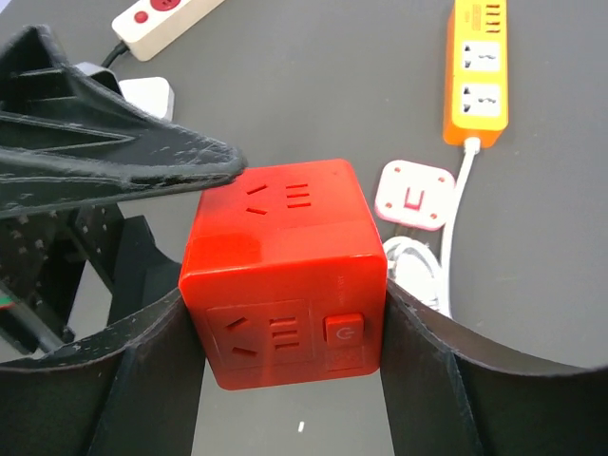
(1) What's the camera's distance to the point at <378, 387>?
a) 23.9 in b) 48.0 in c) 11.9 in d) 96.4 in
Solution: c
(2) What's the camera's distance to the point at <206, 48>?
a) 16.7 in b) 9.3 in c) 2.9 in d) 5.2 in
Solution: a
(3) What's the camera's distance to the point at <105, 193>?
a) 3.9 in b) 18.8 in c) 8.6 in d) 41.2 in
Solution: a
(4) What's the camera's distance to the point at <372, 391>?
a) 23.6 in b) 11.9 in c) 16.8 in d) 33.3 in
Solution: b
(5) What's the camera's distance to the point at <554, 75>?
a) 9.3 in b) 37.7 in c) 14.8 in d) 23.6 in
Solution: c
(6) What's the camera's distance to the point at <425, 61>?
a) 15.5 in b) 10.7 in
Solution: a
